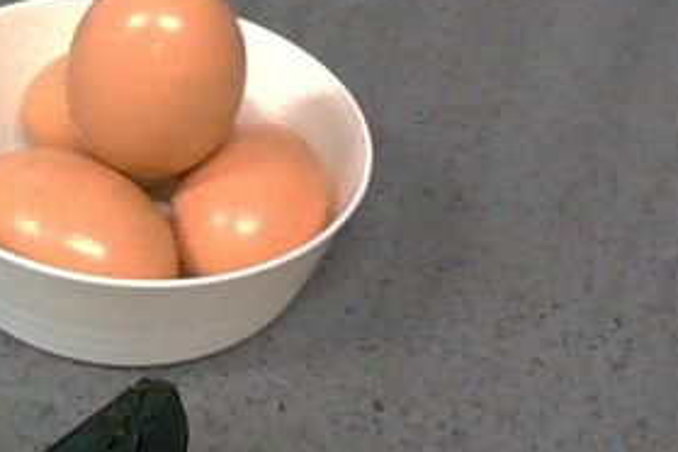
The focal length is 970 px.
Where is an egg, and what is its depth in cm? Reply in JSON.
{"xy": [154, 71], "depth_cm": 22.8}
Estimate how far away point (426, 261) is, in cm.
30.9
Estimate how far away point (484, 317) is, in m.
0.297
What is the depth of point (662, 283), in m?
0.335
